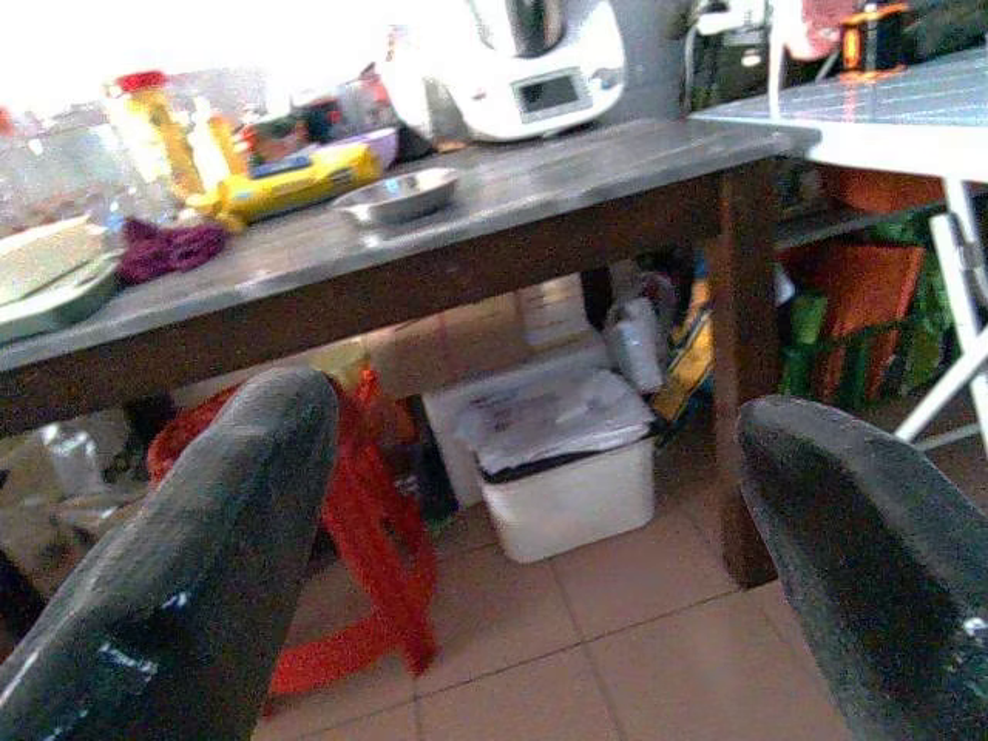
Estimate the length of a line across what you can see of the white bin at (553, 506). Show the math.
Physical span ≈ 28.8 cm
Opposite edges: (492, 519), (651, 487)
Span in the image = √((651 - 492)² + (519 - 487)²) = 162 px
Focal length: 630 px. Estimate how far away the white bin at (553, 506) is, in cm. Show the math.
Distance from the camera = focal length × physical span / span in the image = 630 × 28.8 / 162 = 112.0 cm
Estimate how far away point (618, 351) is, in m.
1.176
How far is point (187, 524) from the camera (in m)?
0.062
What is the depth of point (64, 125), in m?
1.024
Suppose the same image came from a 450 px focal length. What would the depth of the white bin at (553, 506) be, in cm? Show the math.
Distance from the camera = focal length × physical span / span in the image = 450 × 28.8 / 162 = 80.0 cm
